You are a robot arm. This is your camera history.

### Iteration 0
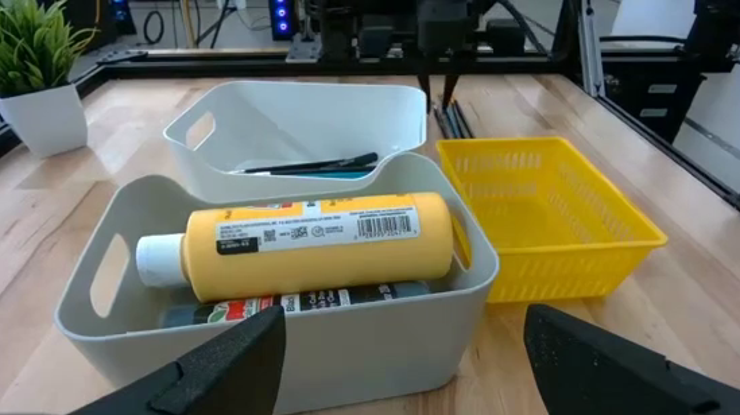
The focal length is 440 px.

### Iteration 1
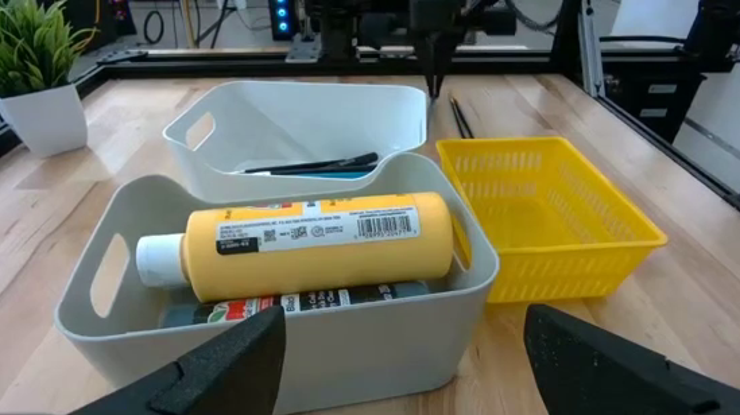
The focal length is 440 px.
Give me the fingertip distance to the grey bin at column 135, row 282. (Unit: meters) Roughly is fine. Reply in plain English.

I'd put it at 0.19 metres.

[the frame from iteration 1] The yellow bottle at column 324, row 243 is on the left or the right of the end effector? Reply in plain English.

Left, that's it.

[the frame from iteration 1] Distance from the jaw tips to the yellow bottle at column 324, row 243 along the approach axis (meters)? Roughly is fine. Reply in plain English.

Approx. 0.11 metres.

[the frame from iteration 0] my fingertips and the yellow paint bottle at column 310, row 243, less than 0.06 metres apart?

no

